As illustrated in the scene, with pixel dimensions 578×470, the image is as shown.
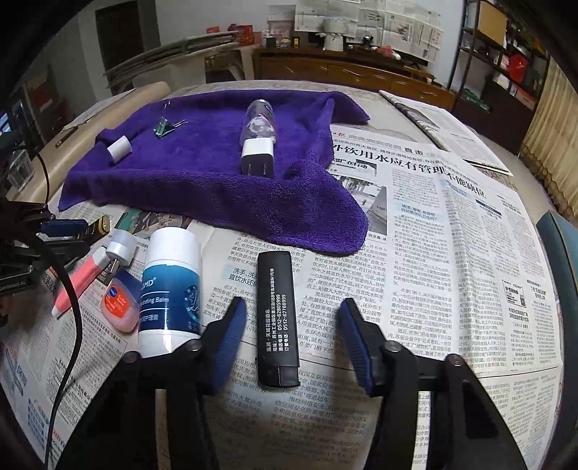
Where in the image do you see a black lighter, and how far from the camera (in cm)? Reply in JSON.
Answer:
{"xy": [277, 318], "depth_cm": 11.2}

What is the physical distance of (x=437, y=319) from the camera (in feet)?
0.39

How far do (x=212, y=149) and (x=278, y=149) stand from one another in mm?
74

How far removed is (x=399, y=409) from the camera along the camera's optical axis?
46mm

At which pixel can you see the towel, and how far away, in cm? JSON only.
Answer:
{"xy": [216, 181], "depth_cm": 13.7}

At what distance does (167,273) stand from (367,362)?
101 mm

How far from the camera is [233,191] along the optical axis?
0.14 meters

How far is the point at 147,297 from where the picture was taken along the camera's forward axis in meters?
0.09

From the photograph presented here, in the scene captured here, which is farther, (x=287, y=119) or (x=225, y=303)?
(x=287, y=119)

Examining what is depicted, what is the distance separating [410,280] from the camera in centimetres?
13.7

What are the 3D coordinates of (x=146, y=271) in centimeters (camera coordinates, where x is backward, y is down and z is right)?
(-10.2, 1.3, -8.0)

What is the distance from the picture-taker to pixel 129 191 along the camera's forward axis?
15.8 centimetres

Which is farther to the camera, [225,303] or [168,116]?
[168,116]

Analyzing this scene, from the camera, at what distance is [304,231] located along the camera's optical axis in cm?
14.9

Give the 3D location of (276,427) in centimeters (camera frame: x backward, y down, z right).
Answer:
(-8.8, 9.4, -0.9)

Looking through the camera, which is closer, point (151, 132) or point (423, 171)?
point (423, 171)

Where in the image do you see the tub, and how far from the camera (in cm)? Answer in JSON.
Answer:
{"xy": [170, 289], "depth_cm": 9.7}

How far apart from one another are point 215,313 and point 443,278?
0.518 feet

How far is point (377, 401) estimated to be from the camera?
3.72 inches

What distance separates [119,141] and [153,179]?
17.3 cm
